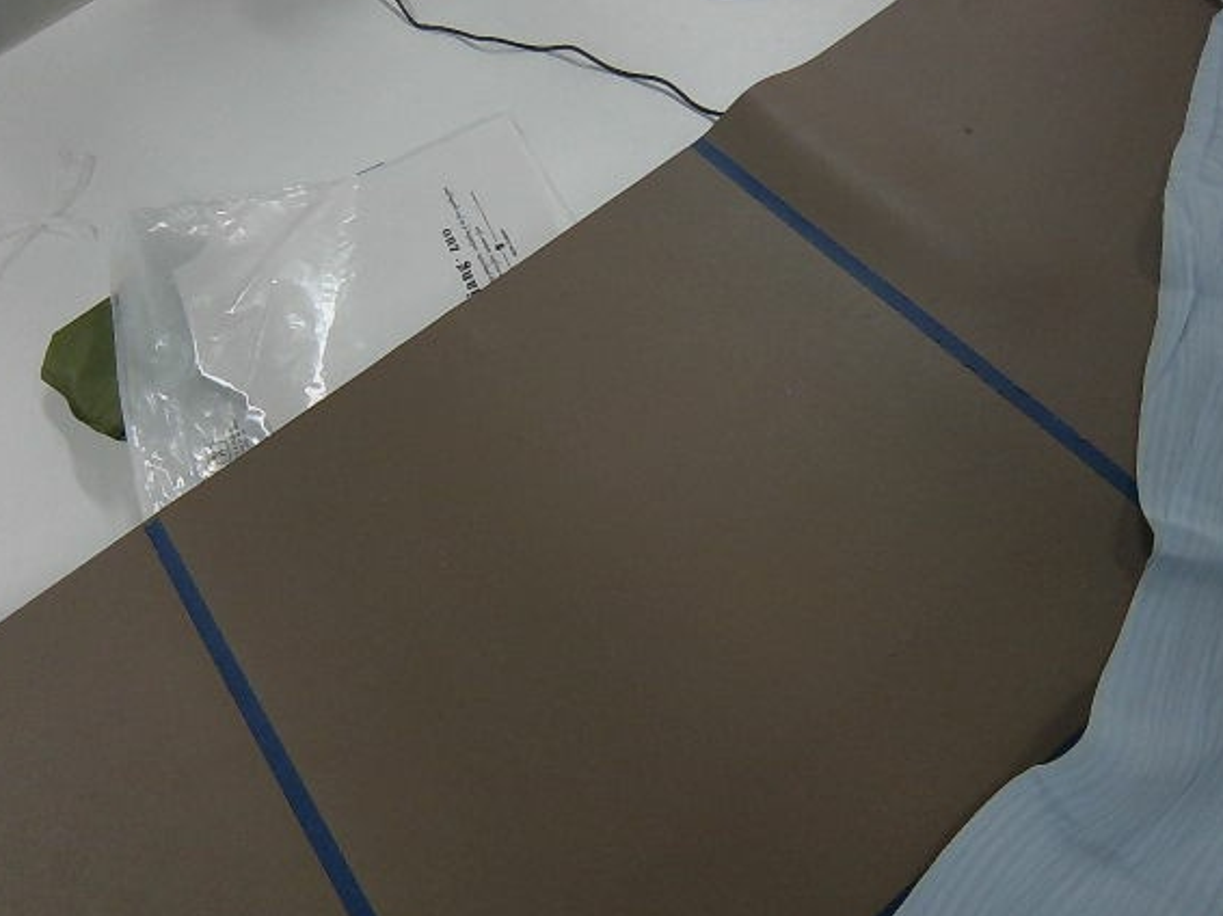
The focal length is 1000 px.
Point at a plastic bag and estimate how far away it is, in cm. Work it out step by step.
Pixel: (232, 286)
Edges: (116, 361), (329, 337)
Size in pixels = √((329 − 116)² + (361 − 337)²) = 214 px
Actual size ≈ 14.5 cm
Distance from the camera = focal length × actual size ÷ size in pixels = 1000 × 14.5 ÷ 214 = 67.8 cm
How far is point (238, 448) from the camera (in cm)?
66.0
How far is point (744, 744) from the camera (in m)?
0.456
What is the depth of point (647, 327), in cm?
57.6
